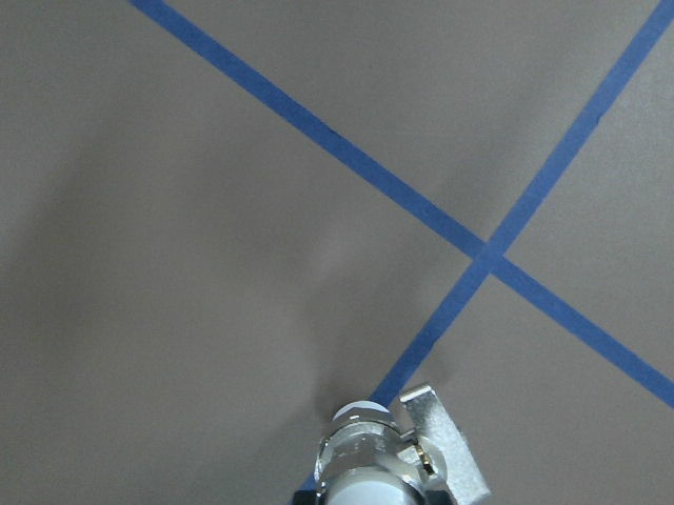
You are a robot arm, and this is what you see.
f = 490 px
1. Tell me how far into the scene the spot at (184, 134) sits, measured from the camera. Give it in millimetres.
232
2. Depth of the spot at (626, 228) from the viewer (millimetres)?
231
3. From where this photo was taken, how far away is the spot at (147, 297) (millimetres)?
235
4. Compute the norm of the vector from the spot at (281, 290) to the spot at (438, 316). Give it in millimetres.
76
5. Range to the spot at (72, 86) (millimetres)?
233
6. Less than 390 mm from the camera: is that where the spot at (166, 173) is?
yes
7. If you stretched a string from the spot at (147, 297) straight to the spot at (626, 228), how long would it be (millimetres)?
230
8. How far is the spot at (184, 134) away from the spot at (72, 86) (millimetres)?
59
